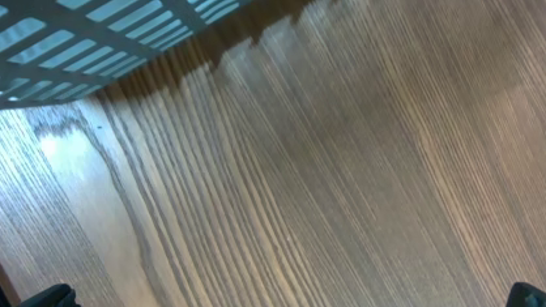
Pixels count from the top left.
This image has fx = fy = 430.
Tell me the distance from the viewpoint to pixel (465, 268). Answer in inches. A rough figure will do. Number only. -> 13
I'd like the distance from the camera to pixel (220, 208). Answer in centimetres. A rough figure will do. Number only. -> 35
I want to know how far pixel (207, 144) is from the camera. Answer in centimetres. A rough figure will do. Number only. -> 34
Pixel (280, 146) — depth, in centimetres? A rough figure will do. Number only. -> 34
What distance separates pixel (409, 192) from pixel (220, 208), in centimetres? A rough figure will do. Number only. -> 15
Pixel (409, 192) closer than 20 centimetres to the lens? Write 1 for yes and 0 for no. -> 0
